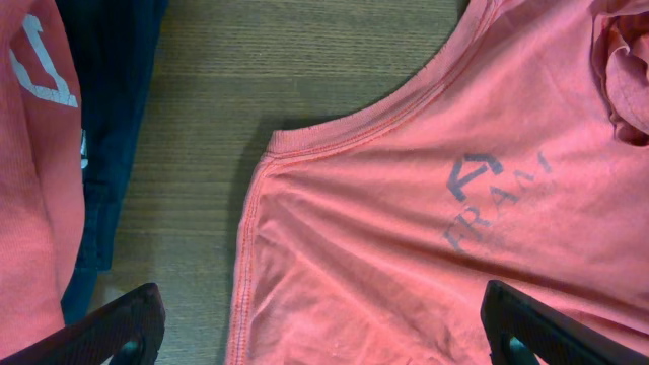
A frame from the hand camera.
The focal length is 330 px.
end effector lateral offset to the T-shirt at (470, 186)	Right 10.3 centimeters
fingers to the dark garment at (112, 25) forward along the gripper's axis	11.7 centimeters
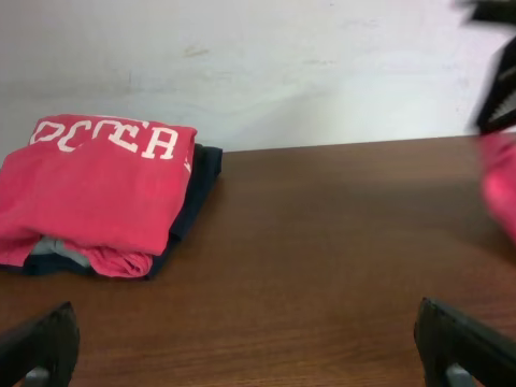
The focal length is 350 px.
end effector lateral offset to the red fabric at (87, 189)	Left 15.9 centimeters
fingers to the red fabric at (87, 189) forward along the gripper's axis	23.9 centimeters
